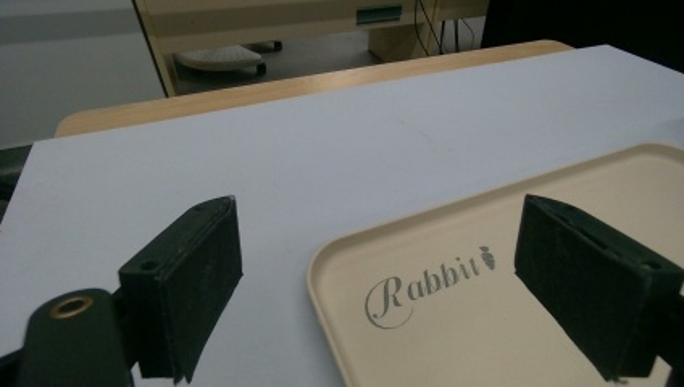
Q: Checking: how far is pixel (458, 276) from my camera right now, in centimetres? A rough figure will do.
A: Depth: 23 cm.
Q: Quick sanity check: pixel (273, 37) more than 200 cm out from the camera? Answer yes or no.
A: No.
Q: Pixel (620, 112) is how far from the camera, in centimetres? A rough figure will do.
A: It's about 40 cm away.
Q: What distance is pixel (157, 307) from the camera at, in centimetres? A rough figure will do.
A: 6 cm or so.
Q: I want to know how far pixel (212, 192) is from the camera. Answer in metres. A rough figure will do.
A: Estimated at 0.29 m.
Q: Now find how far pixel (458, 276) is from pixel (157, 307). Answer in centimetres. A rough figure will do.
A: approx 20 cm
